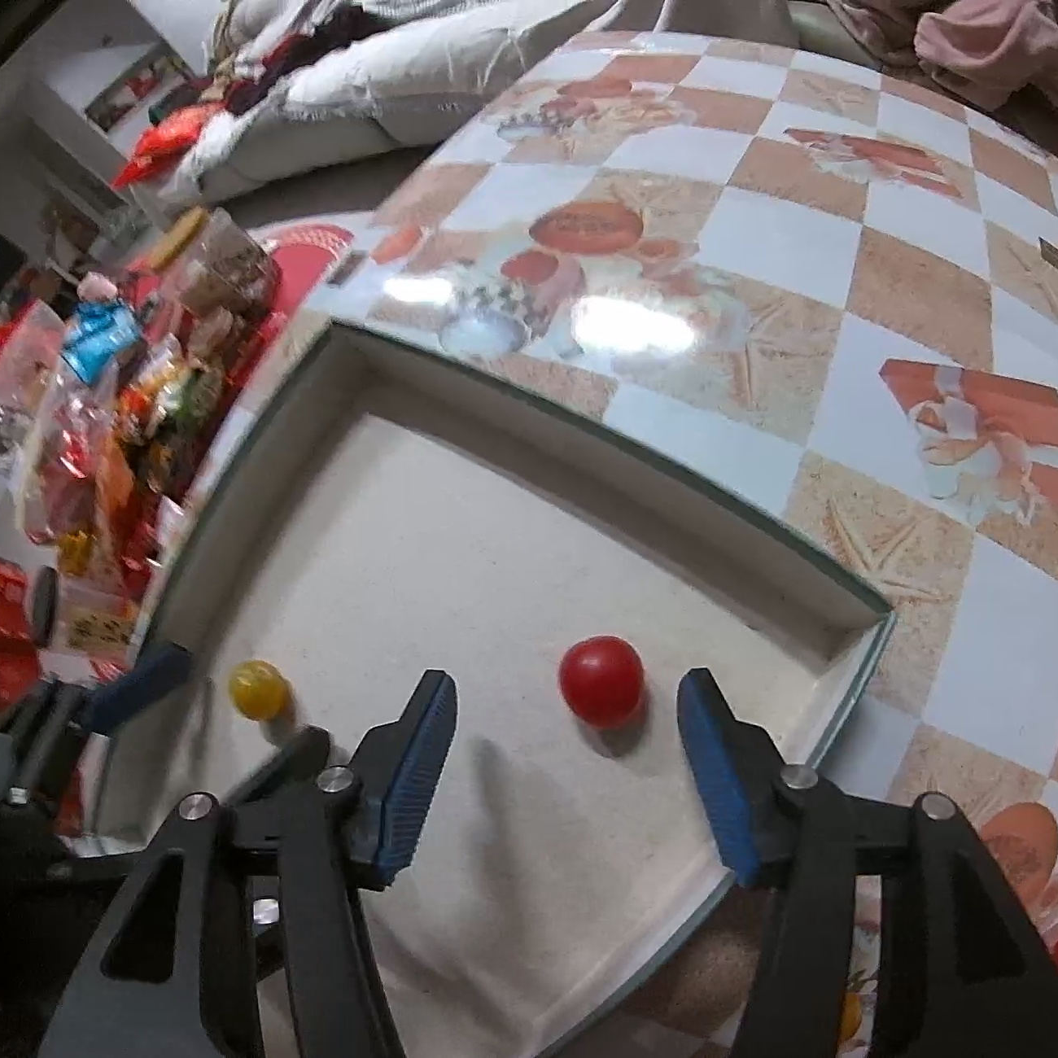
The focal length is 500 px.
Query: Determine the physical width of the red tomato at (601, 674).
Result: 21 mm
